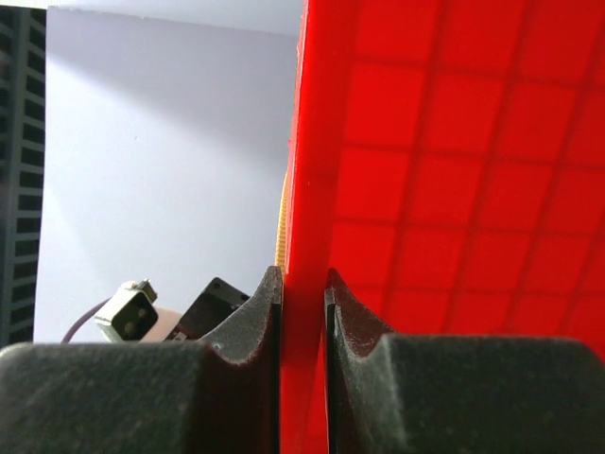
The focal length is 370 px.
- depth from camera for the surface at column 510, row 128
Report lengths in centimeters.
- 16 cm
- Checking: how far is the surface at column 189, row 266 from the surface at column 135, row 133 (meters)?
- 0.35 m
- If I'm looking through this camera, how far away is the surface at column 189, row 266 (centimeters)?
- 93 cm
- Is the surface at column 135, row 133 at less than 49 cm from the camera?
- no
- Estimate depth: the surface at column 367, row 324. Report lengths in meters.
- 0.09 m
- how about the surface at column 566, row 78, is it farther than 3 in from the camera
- yes
